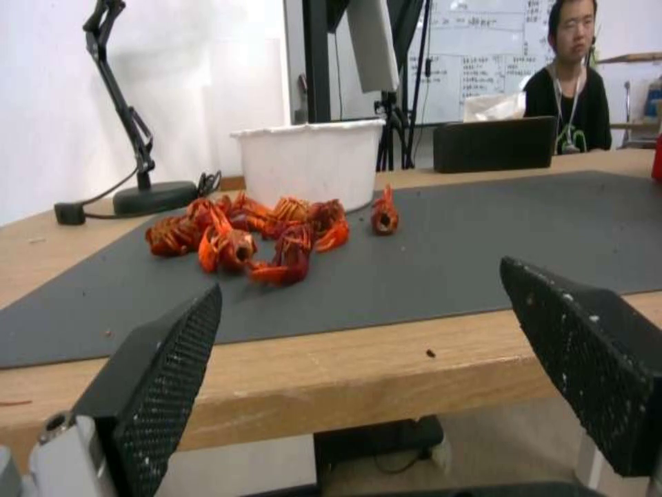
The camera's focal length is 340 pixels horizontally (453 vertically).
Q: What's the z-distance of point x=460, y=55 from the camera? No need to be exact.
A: 2428 mm.
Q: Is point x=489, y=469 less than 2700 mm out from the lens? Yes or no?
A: Yes.
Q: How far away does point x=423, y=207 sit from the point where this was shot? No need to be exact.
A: 466 mm.
